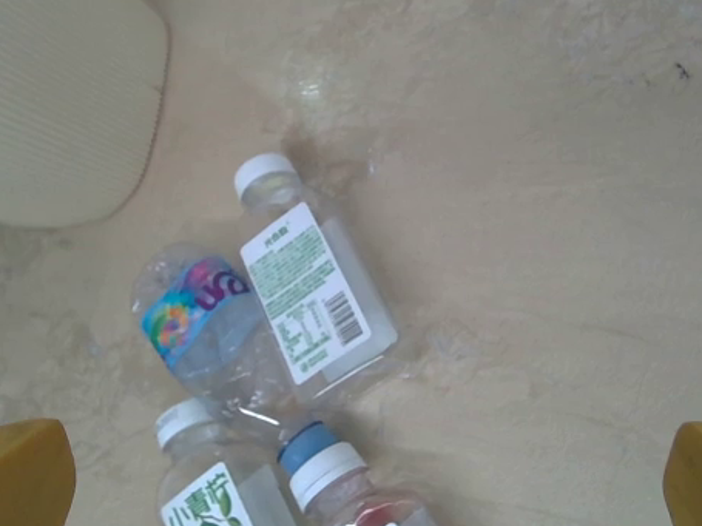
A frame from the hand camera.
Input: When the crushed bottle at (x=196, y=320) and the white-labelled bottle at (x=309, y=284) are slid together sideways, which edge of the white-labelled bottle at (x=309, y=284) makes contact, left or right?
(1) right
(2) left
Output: 2
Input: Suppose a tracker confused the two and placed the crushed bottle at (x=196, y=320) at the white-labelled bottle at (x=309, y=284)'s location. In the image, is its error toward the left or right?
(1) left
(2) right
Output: 2
